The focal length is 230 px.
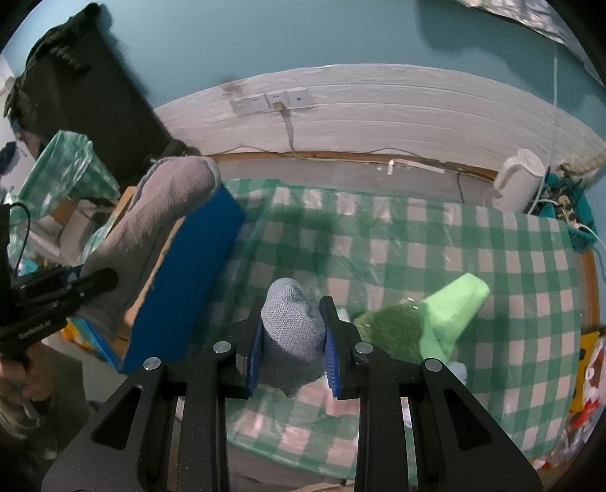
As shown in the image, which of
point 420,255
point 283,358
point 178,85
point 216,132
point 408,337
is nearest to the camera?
point 283,358

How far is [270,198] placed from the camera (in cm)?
38.5

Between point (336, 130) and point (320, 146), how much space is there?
114mm

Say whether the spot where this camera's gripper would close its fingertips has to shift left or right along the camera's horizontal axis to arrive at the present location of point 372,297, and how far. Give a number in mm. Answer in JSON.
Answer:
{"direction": "right", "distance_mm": 102}

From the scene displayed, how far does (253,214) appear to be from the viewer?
0.388m

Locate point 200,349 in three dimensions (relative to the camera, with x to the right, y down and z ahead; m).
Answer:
(-0.134, 0.151, 0.297)

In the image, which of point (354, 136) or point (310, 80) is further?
point (354, 136)

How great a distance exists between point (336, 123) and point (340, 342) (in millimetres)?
864

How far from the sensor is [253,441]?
213 mm

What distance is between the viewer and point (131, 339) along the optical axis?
0.694 ft

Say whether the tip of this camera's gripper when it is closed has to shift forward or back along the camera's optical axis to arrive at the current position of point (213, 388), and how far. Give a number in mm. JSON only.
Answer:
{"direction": "back", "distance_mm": 74}

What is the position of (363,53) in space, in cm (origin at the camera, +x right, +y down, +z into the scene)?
(20.9, -56.9, 49.7)

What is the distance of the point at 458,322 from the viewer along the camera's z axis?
0.211m

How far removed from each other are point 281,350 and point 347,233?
266 mm

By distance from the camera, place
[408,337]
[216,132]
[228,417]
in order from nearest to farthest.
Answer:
[408,337] → [228,417] → [216,132]

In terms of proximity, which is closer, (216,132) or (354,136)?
(354,136)

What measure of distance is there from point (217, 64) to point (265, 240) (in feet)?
2.520

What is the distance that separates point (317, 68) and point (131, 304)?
786 mm

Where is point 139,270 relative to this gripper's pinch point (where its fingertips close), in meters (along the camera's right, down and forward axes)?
(-0.136, -0.014, 0.044)

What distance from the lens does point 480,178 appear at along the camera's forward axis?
2.243 ft

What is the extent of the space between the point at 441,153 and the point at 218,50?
90.6 cm

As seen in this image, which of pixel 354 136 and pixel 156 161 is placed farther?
pixel 156 161

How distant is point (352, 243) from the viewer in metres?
0.327

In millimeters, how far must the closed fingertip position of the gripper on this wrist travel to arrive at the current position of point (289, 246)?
215

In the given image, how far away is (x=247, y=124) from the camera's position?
2.973 feet

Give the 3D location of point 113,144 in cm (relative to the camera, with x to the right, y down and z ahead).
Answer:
(-83.6, -47.0, 77.1)

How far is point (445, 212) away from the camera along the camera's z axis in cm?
29.4
